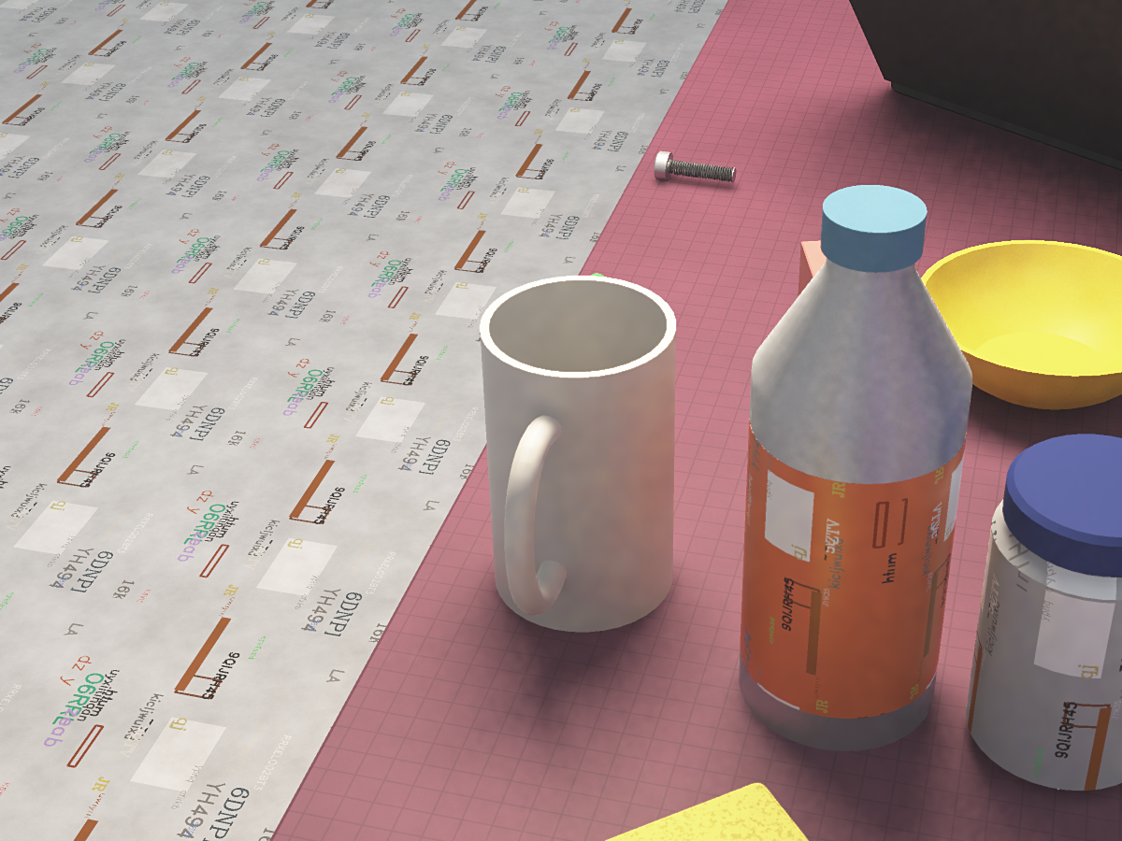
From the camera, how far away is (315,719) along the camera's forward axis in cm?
158.6

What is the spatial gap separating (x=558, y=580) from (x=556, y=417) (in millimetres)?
66

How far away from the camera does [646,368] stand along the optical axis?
595 millimetres

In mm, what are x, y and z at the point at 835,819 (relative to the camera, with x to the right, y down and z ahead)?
(88, 128, 571)

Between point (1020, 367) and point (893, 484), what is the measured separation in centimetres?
20.9

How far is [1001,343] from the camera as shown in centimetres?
79.7

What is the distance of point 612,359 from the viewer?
656 millimetres

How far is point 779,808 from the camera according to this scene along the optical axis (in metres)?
0.53

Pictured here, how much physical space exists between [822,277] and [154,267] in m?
1.85

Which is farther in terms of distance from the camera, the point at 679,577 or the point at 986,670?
the point at 679,577

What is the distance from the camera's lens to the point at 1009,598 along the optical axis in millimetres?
547

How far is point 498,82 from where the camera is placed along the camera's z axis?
2732mm

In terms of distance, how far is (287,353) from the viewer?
6.879 ft

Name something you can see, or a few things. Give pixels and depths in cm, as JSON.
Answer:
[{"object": "bowl", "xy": [1035, 320], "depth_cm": 80.5}, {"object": "bolt", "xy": [689, 169], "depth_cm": 93.7}]

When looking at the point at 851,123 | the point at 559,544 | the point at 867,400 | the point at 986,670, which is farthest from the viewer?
the point at 851,123

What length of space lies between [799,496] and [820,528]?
0.039ft

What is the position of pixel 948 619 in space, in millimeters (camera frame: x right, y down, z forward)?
(141, 72, 650)
